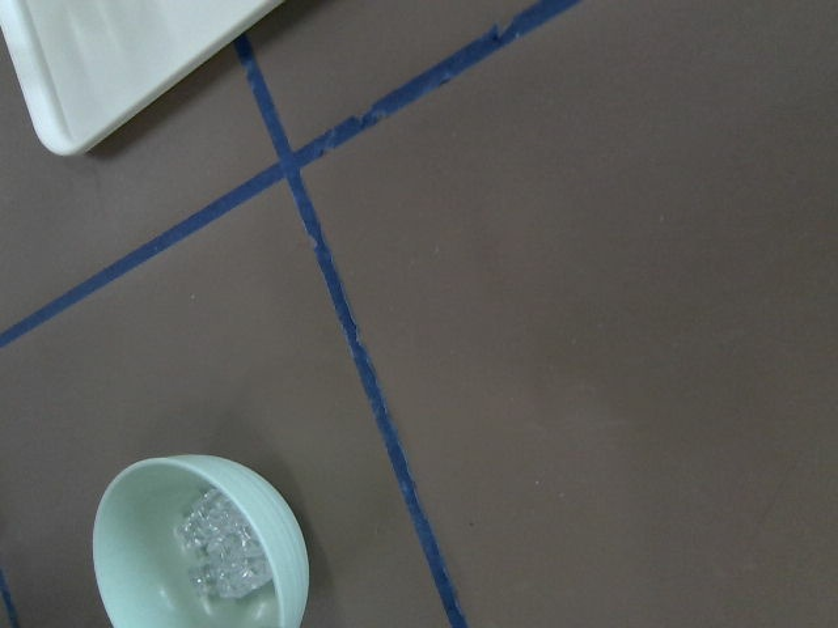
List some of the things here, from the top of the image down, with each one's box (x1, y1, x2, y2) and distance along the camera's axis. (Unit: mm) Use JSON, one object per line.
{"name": "white tray", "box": [0, 0, 282, 154], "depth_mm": 388}
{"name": "light green bowl", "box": [93, 455, 309, 628], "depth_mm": 368}

